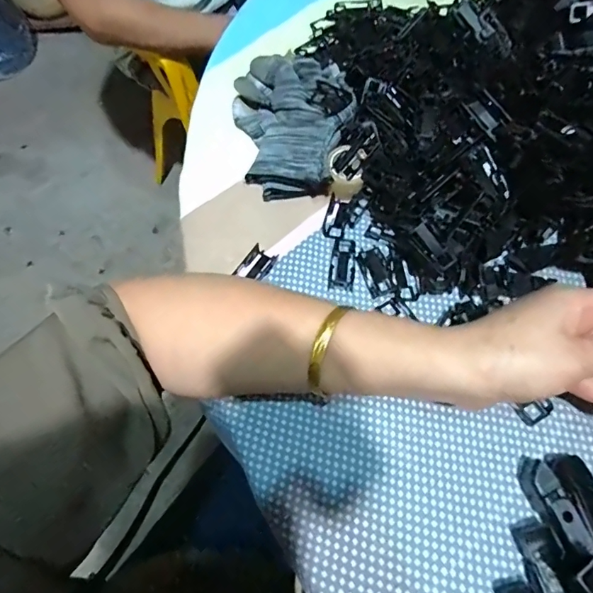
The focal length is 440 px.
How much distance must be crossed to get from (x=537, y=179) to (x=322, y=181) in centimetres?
15.3

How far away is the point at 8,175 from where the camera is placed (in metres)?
1.60

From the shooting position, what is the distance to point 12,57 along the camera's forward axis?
183.4 centimetres

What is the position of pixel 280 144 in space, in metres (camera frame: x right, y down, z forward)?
(-0.014, -0.128, 0.365)

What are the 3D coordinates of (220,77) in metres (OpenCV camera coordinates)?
(-0.080, -0.232, 0.455)

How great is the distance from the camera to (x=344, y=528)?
259mm

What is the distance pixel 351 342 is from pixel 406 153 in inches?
6.61

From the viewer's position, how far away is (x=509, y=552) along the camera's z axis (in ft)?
0.82

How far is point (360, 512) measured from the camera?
0.860 feet

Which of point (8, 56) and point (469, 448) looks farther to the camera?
point (8, 56)

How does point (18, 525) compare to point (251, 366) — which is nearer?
point (18, 525)

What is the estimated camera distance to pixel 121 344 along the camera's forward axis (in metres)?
0.24

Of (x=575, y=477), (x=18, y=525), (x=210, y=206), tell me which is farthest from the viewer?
(x=210, y=206)

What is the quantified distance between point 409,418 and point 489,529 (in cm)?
7.4

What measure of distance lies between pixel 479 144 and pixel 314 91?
0.15 meters

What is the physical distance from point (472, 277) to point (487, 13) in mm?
230

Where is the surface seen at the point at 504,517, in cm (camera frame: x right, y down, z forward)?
(12.1, 12.9, 25.7)

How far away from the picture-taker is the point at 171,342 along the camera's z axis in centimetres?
25.4

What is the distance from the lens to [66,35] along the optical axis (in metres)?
1.89

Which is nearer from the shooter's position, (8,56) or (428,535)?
(428,535)

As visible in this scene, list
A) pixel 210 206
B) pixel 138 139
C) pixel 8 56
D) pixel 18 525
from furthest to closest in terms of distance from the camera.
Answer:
pixel 8 56, pixel 138 139, pixel 210 206, pixel 18 525

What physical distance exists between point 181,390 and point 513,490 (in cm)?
20.9

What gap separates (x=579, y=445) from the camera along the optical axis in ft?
0.90
